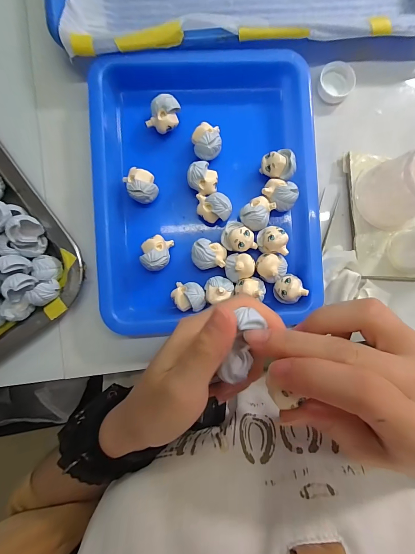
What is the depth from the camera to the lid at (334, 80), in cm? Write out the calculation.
Opposite edges: (336, 61), (336, 105)
True size across the line of sight ≈ 3.8 cm
Size in pixels = 105 - 61 = 44 px
Focal length ≈ 290 px
Distance = focal length · true size / size in pixels = 290 · 3.8 / 44 = 25.0 cm
